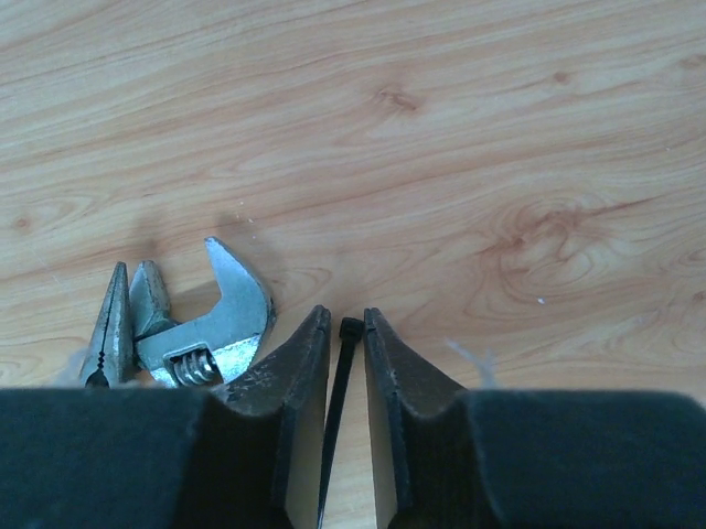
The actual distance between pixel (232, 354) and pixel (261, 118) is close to 8.5cm.
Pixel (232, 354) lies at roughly 14.5cm from the camera.
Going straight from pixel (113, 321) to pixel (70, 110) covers 8.4cm.
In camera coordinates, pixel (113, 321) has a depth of 14.0cm.
